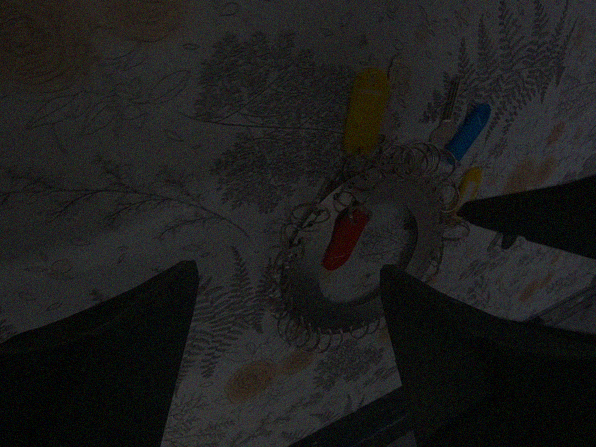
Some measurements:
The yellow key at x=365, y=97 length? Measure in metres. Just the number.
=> 0.047
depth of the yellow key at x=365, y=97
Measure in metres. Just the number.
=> 0.198
